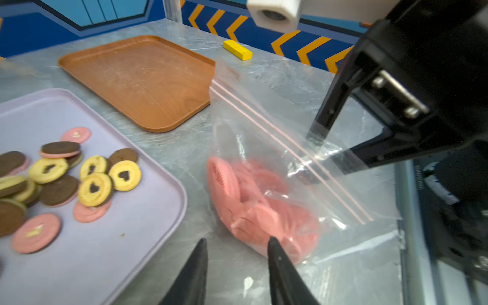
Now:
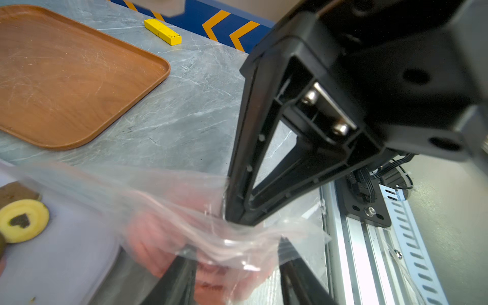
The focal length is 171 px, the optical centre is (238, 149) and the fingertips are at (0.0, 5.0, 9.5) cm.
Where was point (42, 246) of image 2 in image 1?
[133, 198]
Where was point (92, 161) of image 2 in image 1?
[172, 144]
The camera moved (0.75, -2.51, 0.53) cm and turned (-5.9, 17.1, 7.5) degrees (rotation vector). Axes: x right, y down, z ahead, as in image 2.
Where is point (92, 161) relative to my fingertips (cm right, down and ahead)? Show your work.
In image 1: (172, 144)
Lens distortion: small
Without the rotation = (172, 144) rotated by (5.9, -17.1, -7.5) degrees = (101, 138)
Disparity in y = 138 − 161 = -23 px
Pixels from centre = 138 − 149 = -11 px
Depth = (focal length × move down − pixels from centre × move ahead) ÷ disparity = (171 × (-2.51) − (-11) × 0.53) ÷ (-23) = (-429.21 − (-5.83)) ÷ (-23) = -423.38 ÷ (-23) = 18.4 cm
Right of the camera = (x − centre x) × depth ÷ focal length = (92 − 238) × 18.4 ÷ 171 = -15.7 cm
Down from the camera = (y − centre y) × depth ÷ focal length = (161 − 149) × 18.4 ÷ 171 = 1.3 cm
From the fingertips = (right, down, depth) − fingertips = (-15.7, 1.3, 18.4) − (0.0, 5.0, 9.5) = (-15.7, -3.7, 8.9) cm
Would the fingertips close on that exact spot? no
